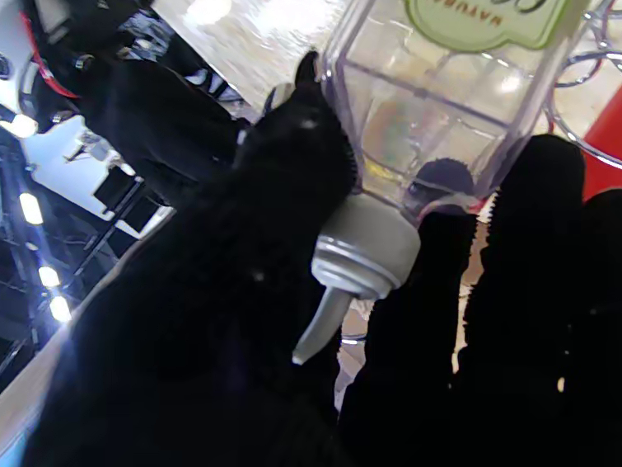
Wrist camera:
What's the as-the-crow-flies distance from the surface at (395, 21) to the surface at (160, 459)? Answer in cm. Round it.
9
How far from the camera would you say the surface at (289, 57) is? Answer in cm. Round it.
54
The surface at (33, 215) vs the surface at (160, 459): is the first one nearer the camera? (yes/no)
No.
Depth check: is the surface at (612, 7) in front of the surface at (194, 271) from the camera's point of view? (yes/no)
No.
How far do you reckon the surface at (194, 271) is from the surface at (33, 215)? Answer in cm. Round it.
457
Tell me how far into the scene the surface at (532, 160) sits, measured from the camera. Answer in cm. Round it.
10
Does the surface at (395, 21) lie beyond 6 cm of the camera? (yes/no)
Yes.
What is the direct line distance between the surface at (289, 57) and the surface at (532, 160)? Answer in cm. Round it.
48
